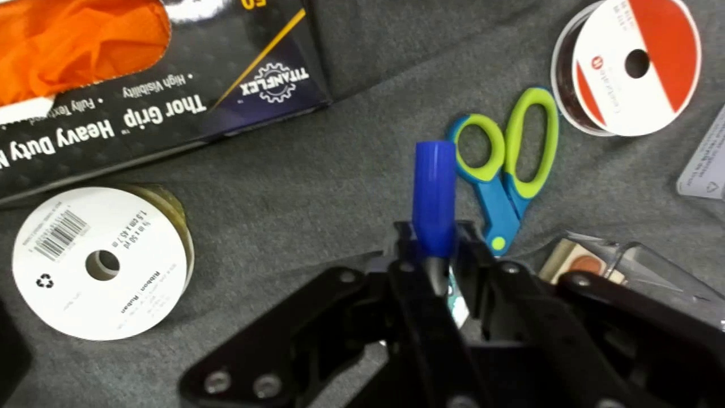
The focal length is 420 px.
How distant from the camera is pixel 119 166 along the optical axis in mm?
225

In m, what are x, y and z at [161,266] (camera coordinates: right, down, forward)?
(-0.129, 0.039, 0.266)

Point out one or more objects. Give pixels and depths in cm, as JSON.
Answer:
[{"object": "red ribbon spool", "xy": [639, 68], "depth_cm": 29.1}, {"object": "blue marker", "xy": [435, 190], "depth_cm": 16.8}, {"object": "white spool", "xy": [101, 267], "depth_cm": 26.7}]

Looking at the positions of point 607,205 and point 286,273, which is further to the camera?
point 607,205

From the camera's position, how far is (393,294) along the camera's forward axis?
0.112 metres

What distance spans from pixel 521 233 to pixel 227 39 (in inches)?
9.80

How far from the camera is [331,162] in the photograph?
29.0cm

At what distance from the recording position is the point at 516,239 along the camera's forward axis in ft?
1.071

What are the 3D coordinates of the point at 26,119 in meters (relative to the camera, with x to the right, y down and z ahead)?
(-0.165, -0.043, 0.204)

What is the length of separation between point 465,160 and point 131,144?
0.215 metres

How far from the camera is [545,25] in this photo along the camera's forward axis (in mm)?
299

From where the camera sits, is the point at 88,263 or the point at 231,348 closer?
the point at 231,348

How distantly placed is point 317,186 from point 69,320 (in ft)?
0.586

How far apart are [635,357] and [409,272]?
2.42 inches

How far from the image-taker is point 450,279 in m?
0.175

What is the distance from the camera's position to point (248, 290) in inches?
11.69

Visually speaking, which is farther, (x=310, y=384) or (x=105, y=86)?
(x=105, y=86)

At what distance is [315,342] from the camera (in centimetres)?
10.1
